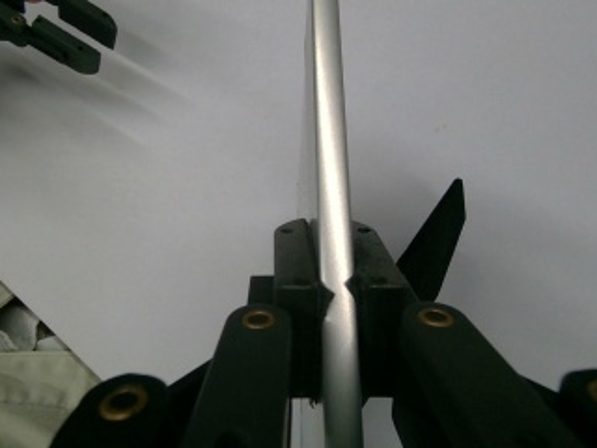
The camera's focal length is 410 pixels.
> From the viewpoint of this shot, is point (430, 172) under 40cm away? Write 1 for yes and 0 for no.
1
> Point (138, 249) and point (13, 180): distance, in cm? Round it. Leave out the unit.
13
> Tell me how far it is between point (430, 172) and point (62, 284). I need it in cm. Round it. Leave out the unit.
26
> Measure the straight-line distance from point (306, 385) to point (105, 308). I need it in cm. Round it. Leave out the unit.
23
